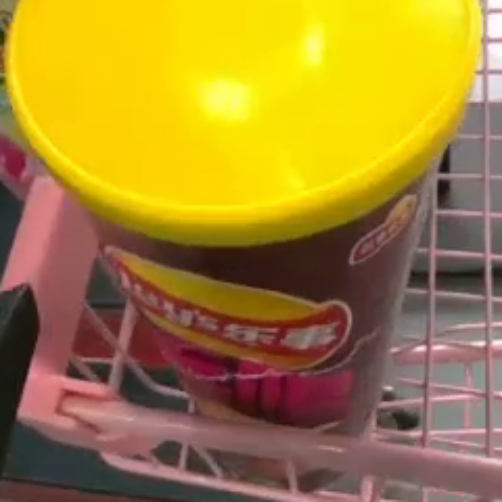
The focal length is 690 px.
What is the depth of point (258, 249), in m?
0.09
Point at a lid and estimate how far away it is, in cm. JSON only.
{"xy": [239, 88], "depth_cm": 8.8}
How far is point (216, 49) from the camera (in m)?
0.09
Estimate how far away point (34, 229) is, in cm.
20.5
